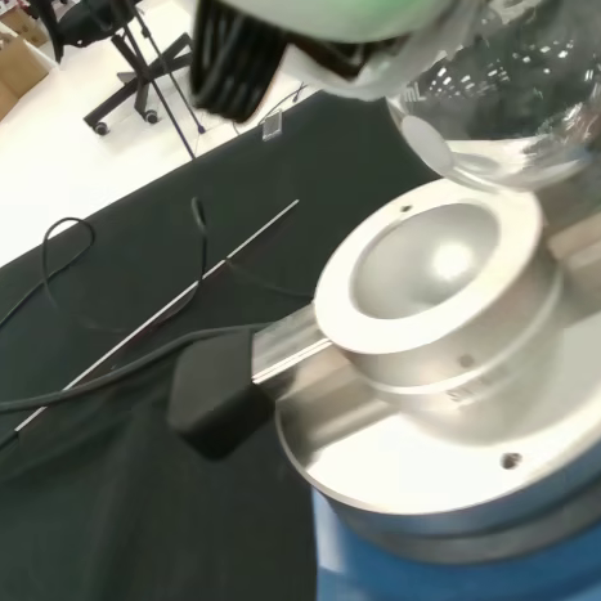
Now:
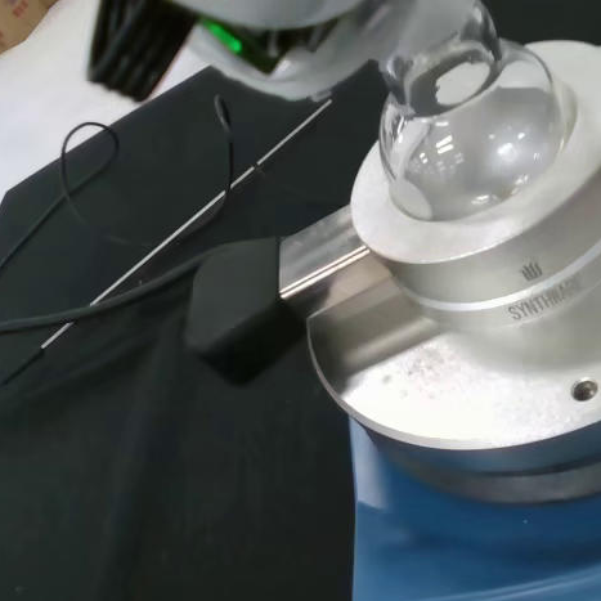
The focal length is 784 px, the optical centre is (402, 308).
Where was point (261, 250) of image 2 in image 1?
[237, 340]
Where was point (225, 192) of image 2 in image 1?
[198, 282]
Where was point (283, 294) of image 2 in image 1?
[256, 379]
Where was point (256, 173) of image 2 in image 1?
[226, 265]
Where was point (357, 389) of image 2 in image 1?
[319, 462]
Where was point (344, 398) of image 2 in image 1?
[308, 471]
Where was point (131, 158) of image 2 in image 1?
[106, 249]
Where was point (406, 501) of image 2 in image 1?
[363, 564]
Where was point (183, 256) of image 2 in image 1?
[156, 342]
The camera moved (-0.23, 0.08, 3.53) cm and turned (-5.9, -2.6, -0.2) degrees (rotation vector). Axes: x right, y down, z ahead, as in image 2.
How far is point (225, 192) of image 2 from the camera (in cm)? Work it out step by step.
In image 1: (198, 282)
Lens distortion: small
With the camera's turn undone = (198, 282) rotated by (5.9, 2.6, 0.2) degrees = (234, 201)
Shift in x = 234 - 225 = 9 px, too small to triangulate
Depth by eye ≈ 52.0 cm
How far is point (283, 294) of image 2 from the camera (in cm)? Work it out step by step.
In image 1: (256, 379)
Lens distortion: small
With the camera's turn undone = (256, 379) rotated by (5.9, 2.6, 0.2) degrees = (293, 297)
Shift in x = 293 - 283 = 10 px
Pixels from centre = 293 - 402 = -109 px
Depth = (focal length × move right - pixels from centre × move ahead) / shift = (784 × (-0.23) - (-109) × 3.53) / 10 = (-180.32 - (-384.77)) / 10 = 204.45 / 10 = 20.4 cm
